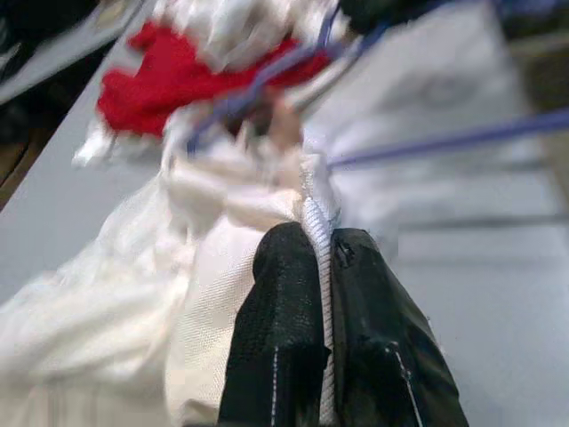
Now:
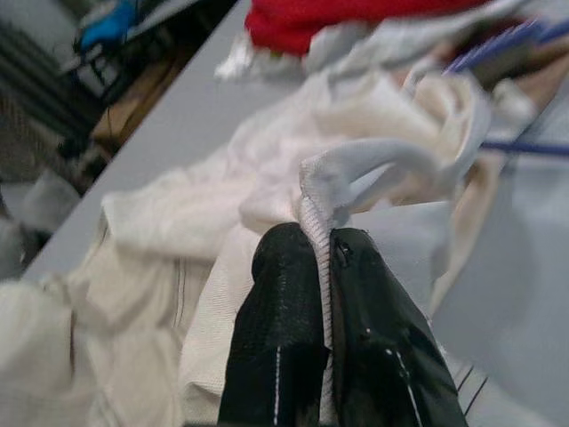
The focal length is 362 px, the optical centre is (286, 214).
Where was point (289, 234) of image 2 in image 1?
on the gripper
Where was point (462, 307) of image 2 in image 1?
hidden
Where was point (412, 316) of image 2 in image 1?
on the gripper
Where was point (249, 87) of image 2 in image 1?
[113, 170]
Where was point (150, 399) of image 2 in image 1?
out of view
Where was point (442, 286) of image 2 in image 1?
hidden
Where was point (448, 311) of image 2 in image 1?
hidden
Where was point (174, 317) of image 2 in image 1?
out of view
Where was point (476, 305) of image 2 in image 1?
hidden
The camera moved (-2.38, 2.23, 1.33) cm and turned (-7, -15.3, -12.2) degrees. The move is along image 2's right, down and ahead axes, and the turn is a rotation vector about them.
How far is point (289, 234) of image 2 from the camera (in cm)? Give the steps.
In image 1: it moves with the camera, so can't triangulate
Estimated depth ≈ 8.1 cm
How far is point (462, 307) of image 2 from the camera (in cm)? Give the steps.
In image 1: hidden, so can't triangulate
Estimated depth ≈ 18.9 cm
